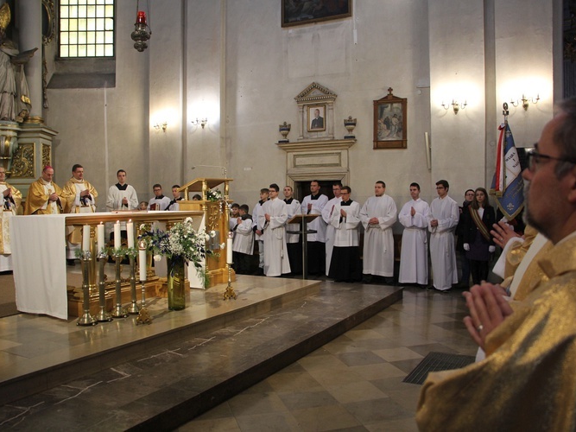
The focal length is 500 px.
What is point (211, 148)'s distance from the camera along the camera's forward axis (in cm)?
1256

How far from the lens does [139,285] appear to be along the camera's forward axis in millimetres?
6455

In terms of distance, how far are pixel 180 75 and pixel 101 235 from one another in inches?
335

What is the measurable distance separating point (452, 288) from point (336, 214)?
2607 mm

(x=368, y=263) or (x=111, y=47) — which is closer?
(x=368, y=263)

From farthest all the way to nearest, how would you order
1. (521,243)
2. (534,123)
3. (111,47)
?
(111,47)
(534,123)
(521,243)

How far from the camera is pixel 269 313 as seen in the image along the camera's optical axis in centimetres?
644

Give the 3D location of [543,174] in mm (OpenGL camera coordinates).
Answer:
(598, 96, -1180)

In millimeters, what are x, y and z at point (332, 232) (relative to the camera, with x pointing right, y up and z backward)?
(928, -348, -10431)

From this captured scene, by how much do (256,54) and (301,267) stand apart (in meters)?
5.54

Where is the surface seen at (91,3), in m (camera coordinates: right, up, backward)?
(-5.34, 5.74, -13.67)

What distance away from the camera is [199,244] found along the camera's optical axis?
18.7 ft

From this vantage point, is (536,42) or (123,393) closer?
(123,393)

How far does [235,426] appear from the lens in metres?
3.49

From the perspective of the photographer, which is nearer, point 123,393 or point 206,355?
point 123,393

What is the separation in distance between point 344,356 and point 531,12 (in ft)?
26.4

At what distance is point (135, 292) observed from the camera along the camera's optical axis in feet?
18.2

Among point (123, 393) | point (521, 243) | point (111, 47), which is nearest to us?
point (521, 243)

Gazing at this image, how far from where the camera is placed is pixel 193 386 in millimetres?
3806

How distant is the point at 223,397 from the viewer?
3.92 meters

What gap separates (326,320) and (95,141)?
9791mm

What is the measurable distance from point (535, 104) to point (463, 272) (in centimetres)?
342

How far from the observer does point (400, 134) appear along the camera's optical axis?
11.1 meters
